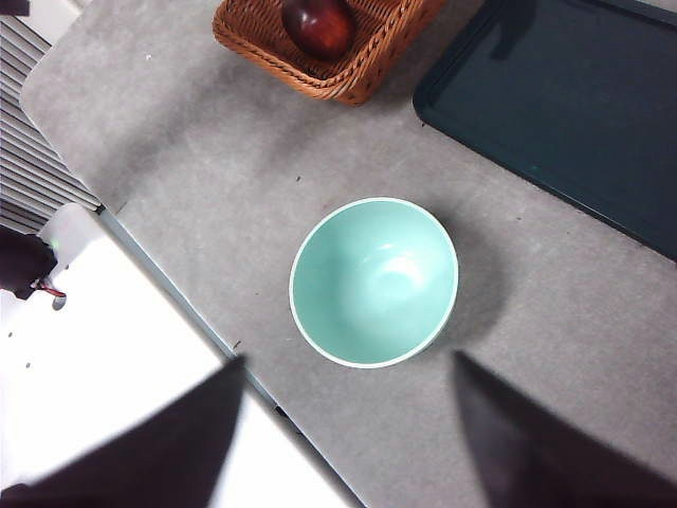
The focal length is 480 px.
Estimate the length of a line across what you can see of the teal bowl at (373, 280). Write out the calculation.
Actual size ≈ 11.6 cm
Edge pixels: (373, 198), (373, 367)
Size in the image = 367 − 198 = 169 px
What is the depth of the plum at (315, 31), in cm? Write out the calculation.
Actual size ≈ 6.3 cm
Edge pixels: (287, 31), (355, 31)
Size in the image = 355 − 287 = 68 px
Depth = focal length × actual size / size in the image = 480 × 6.3 / 68 = 44.5 cm
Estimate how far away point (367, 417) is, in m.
0.35
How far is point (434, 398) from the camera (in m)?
0.33
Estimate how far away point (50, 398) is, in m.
0.46
